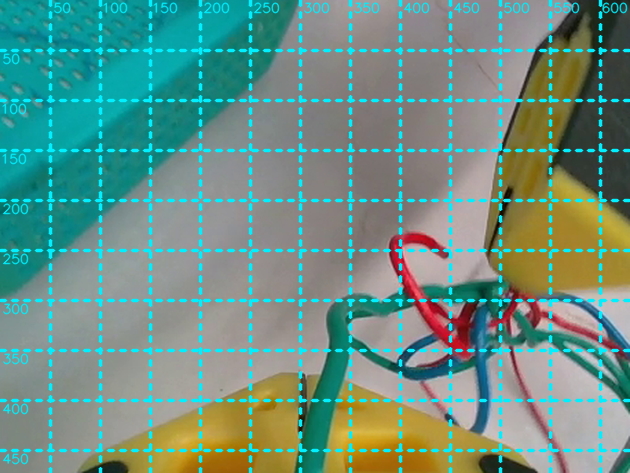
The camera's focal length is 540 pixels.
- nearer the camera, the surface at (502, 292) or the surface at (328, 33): The surface at (502, 292)
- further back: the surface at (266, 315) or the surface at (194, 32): The surface at (266, 315)
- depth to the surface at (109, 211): 24.5cm
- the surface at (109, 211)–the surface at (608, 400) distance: 23.1cm
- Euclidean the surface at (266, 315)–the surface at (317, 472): 17.0cm
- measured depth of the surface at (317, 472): 6.3cm
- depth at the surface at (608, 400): 23.2cm
